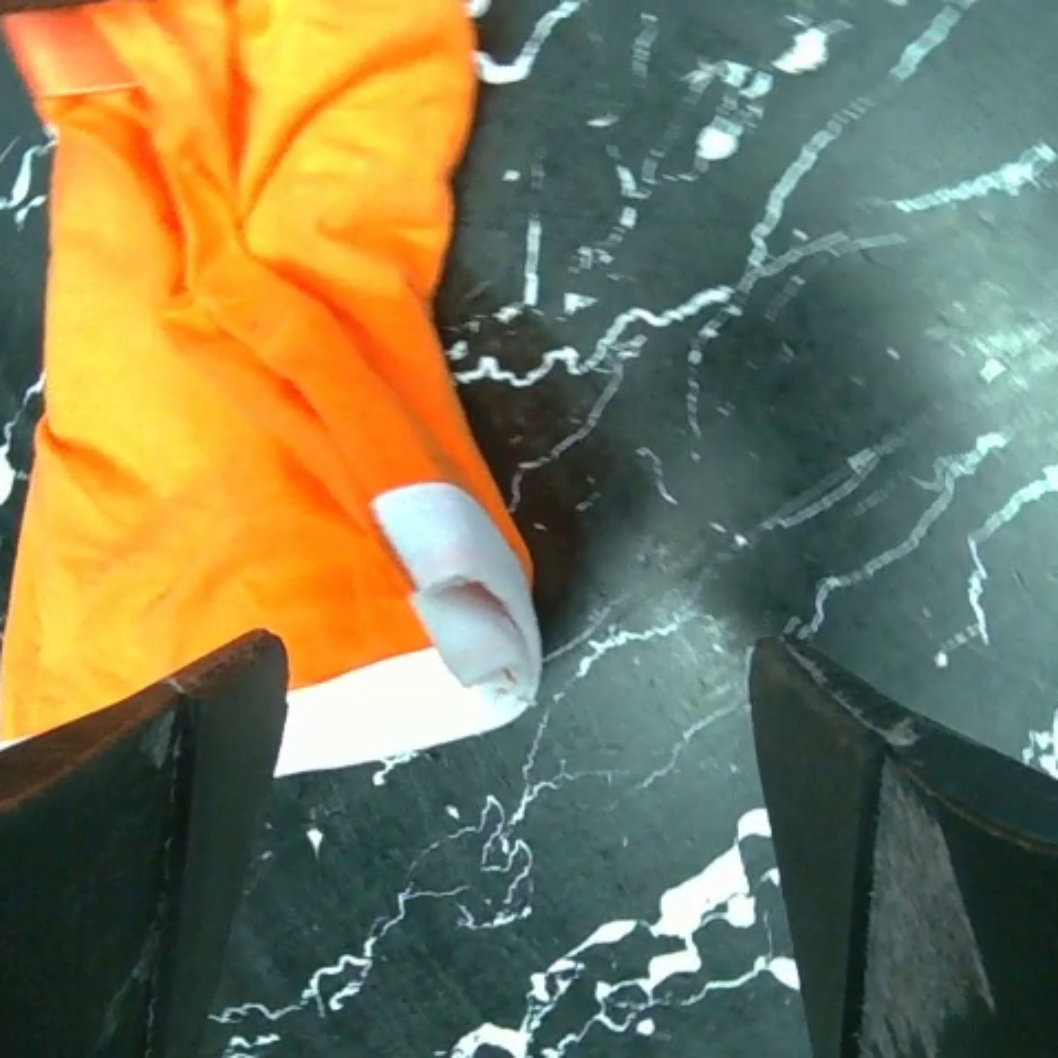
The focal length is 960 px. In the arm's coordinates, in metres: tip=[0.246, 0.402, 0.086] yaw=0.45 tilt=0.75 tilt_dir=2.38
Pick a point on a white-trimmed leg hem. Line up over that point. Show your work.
White-trimmed leg hem: pixel (461, 587)
Spot straight below the gripper: (622, 565)
Gap right in the image ≈ -0.012 m
Gap up in the image ≈ 0.007 m (measured in the arm's xy plane; from this camera angle, the point appears below the landing spot)
Image right, in the arm's axes = (cos(yaw), sin(yaw)) = (cos(0.45), sin(0.45)) = (0.900, 0.435)
Image up, in the arm's axes = (-sin(yaw), cos(yaw)) = (-0.435, 0.900)
Move = gap right × image right + gap up × image up = -0.012 × (0.900, 0.435) + 0.007 × (-0.435, 0.900) = (-0.014, 0.001) m
New position = tip + move = (0.246, 0.402) + (-0.014, 0.001) = (0.232, 0.403) m
Length of the move = √((-0.014)² + 0.001²) = 0.014 m
Lined up already (within 0.02 m)? 0.014 < 0.02, so yes
